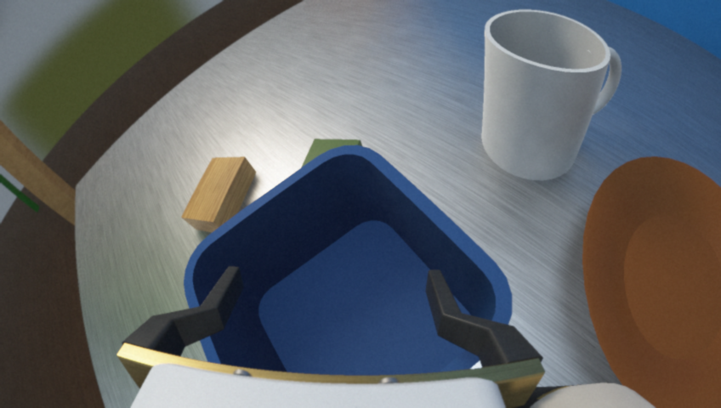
Prompt: Depth to the bin at <343, 274>, please.
Response: 20.0 centimetres

Prompt: distance from camera to the block at <219, 193>?
Response: 24.4 centimetres

Prompt: Which one is more distant from the lens: the plate at <657, 280> or the surface at <413, 70>?
Response: the surface at <413, 70>

